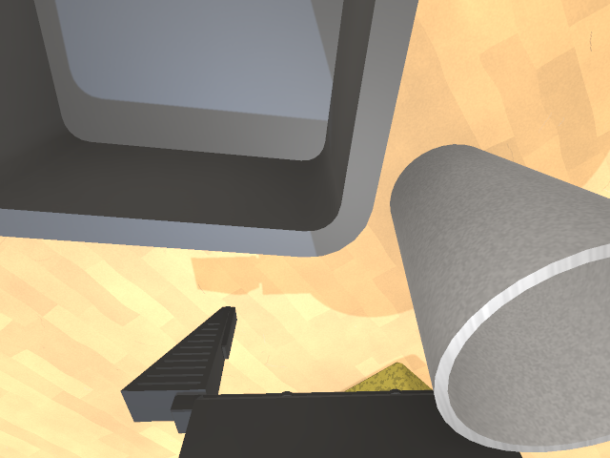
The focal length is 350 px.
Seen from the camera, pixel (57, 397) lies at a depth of 20.9 cm.
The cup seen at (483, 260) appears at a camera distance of 7.3 cm.
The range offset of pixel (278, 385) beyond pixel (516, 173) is 11.2 cm.
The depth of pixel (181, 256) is 16.1 cm.
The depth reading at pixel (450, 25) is 11.7 cm.
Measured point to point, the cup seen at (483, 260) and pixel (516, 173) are 3.9 cm apart.
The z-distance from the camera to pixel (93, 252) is 15.9 cm.
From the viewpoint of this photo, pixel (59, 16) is 11.1 cm away.
